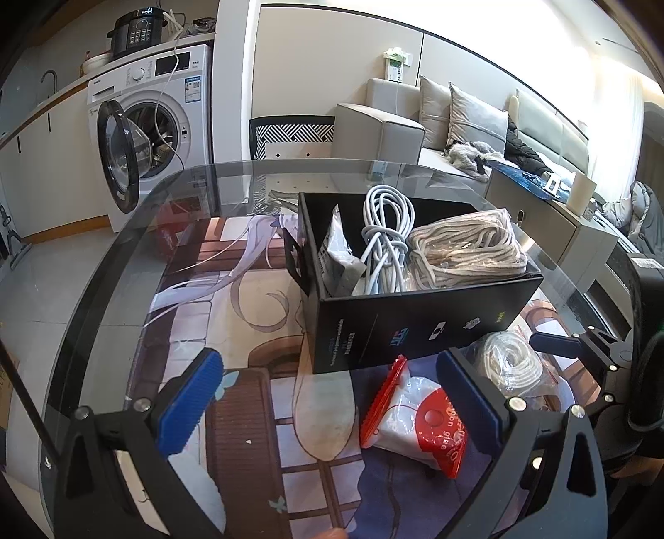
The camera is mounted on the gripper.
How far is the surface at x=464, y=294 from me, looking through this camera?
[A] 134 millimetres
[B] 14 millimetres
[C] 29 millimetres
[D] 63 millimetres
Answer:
[A] 134 millimetres
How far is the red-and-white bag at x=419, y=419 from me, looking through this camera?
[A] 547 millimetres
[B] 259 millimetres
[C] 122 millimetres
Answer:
[C] 122 millimetres
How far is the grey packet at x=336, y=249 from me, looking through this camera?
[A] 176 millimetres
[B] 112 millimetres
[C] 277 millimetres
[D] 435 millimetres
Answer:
[A] 176 millimetres
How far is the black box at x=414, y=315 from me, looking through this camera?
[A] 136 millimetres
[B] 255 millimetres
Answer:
[A] 136 millimetres
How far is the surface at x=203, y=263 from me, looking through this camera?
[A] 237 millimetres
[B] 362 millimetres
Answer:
[A] 237 millimetres
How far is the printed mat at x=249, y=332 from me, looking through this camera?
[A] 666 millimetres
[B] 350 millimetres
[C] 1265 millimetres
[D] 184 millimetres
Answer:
[D] 184 millimetres
